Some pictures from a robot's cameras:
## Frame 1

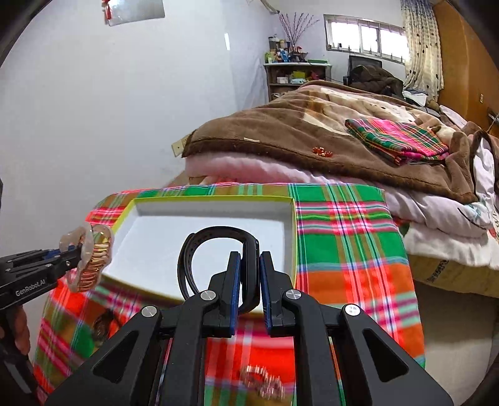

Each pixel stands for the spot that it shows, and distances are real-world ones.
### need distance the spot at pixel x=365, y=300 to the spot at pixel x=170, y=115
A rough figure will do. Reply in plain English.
Straight line: 1.26 m.

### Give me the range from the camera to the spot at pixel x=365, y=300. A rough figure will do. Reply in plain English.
I'd estimate 0.16 m.

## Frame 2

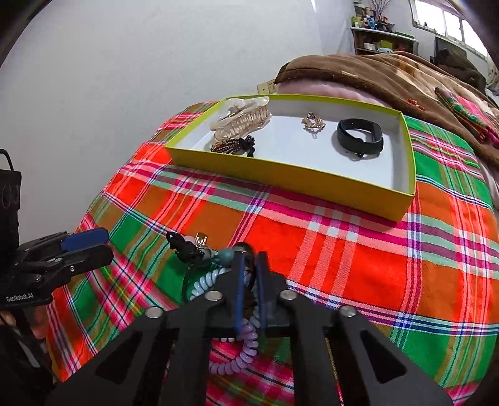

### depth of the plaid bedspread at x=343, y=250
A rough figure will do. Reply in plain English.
Somewhere near 0.12 m.

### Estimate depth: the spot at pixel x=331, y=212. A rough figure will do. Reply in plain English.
0.15 m or so.

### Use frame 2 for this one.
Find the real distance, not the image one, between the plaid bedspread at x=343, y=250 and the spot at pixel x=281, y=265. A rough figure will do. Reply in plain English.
Around 0.05 m, point to point.

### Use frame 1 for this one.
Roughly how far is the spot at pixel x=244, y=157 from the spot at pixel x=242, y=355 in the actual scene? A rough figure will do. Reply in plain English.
The distance is about 0.39 m.

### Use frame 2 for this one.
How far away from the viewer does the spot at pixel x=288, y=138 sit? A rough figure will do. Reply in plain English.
That's 0.22 m.

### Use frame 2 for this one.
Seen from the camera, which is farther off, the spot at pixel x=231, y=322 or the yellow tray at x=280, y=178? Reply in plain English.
It would be the yellow tray at x=280, y=178.

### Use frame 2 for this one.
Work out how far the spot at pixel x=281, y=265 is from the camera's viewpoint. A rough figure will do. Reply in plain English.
The depth is 0.13 m.

